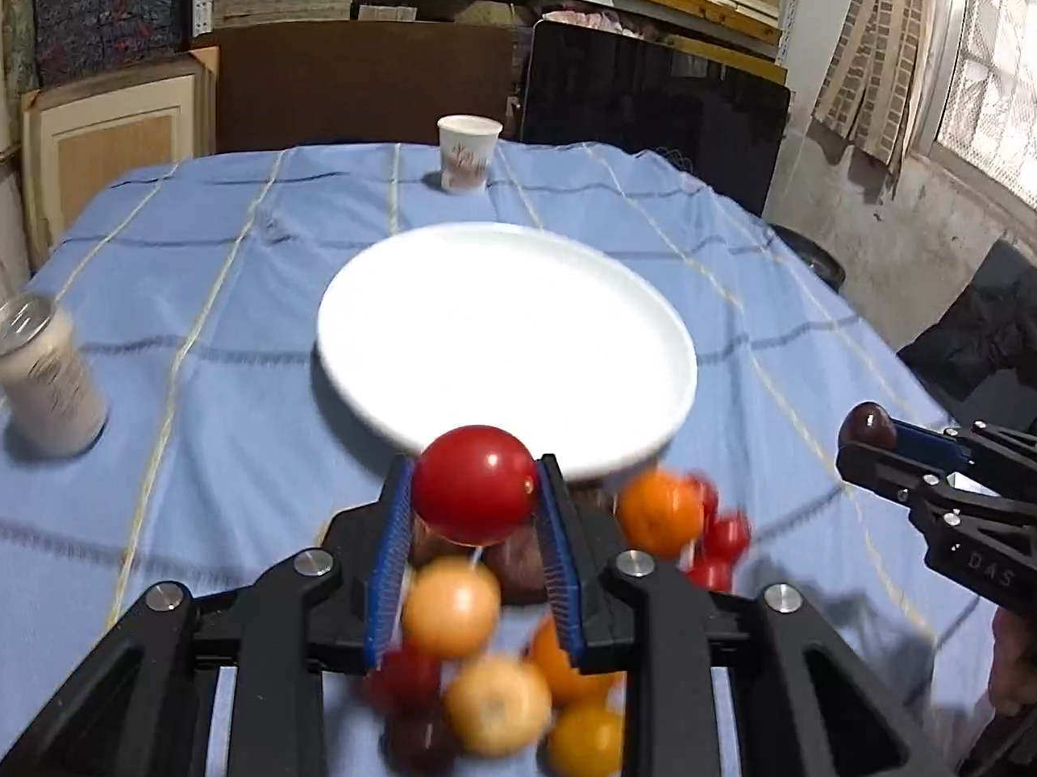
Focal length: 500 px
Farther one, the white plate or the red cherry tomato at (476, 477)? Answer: white plate
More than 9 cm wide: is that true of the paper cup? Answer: no
